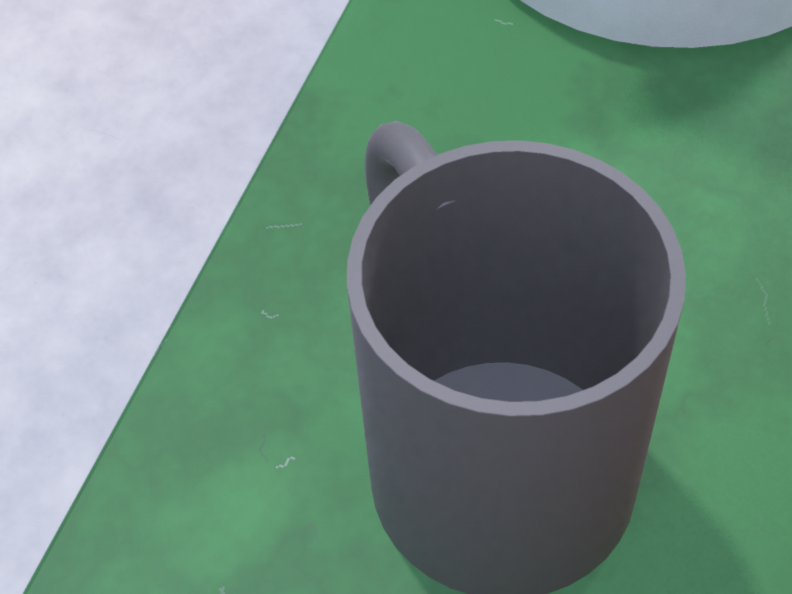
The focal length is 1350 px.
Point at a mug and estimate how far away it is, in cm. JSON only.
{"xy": [508, 322], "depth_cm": 34.5}
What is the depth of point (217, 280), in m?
0.385
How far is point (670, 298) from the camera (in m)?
0.267
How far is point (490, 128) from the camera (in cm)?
41.4
